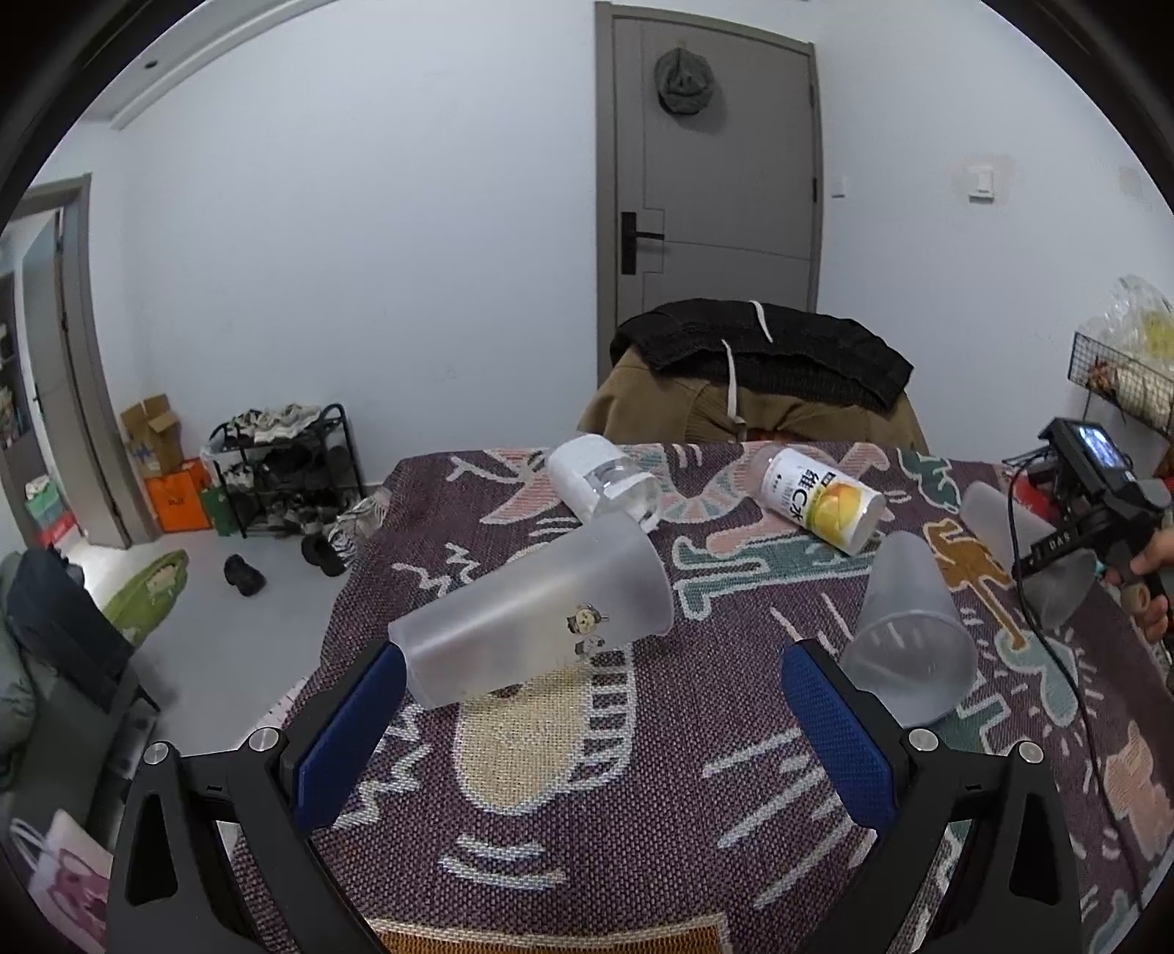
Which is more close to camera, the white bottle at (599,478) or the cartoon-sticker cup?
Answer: the cartoon-sticker cup
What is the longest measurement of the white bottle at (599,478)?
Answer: 4.3 inches
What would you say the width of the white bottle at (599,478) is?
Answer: 2.6 inches
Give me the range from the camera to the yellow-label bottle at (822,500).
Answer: 13.8 inches
